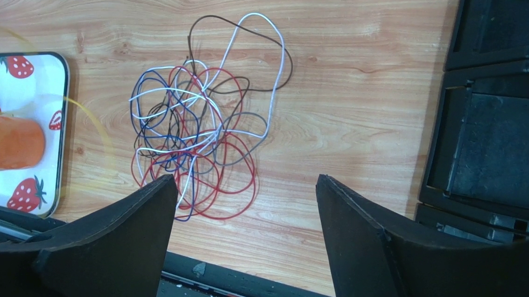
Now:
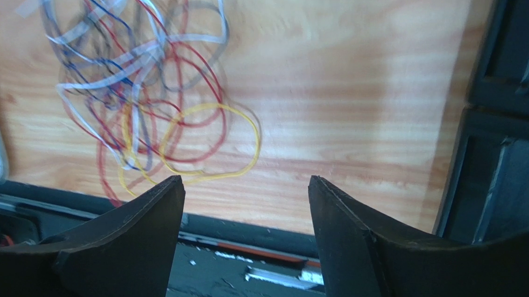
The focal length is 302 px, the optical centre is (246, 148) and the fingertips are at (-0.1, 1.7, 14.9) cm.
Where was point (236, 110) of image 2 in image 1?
[263, 185]
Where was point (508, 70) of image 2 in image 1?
[439, 183]
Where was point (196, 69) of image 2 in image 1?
[239, 153]
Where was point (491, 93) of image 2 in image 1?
[431, 196]
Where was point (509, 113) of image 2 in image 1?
[440, 208]
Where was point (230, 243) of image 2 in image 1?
[239, 295]
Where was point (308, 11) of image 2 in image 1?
[322, 128]
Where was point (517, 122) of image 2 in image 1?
[444, 214]
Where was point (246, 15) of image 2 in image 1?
[280, 124]
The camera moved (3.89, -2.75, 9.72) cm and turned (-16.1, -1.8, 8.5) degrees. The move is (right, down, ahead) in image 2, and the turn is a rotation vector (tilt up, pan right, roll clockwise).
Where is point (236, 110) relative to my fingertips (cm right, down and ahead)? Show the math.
In image 1: (263, 185)
Lens distortion: small
Corrected for the turn = (263, 185) rotated by (16.1, 1.8, -8.5) degrees = (272, 96)
Disparity in x = 272 - 236 = 36 px
Pixels from centre = 272 - 246 = 26 px
Depth = (focal length * move right - pixels from centre * move ahead) / disparity = (302 * 3.89 - 26 * 9.72) / 36 = (1174.78 - 252.72) / 36 = 922.06 / 36 = 25.6 cm
Right of the camera = (x - centre x) * depth / focal length = (236 - 246) * 25.6 / 302 = -0.8 cm
Down from the camera = (y - centre y) * depth / focal length = (110 - 148) * 25.6 / 302 = -3.2 cm
Offset = (right, down, depth) - fingertips = (-0.8, -3.2, 25.6) - (-0.1, 1.7, 14.9) = (-0.7, -4.9, 10.7) cm
Between the fingers? no
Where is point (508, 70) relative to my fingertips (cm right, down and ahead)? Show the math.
In image 1: (439, 183)
Lens distortion: small
Corrected for the turn = (439, 183) rotated by (16.1, 1.8, -8.5) degrees = (454, 66)
Disparity in x = 454 - 508 = -54 px
Pixels from centre = 454 - 246 = 208 px
Depth = (focal length * move right - pixels from centre * move ahead) / disparity = (302 * 3.89 - 208 * 9.72) / (-54) = (1174.78 - 2021.76) / (-54) = -846.98 / (-54) = 15.7 cm
Right of the camera ~ 13.8 cm
Down from the camera ~ -4.1 cm
Offset = (right, down, depth) - fingertips = (13.8, -4.1, 15.7) - (-0.1, 1.7, 14.9) = (13.9, -5.8, 0.8) cm
Between the fingers? no
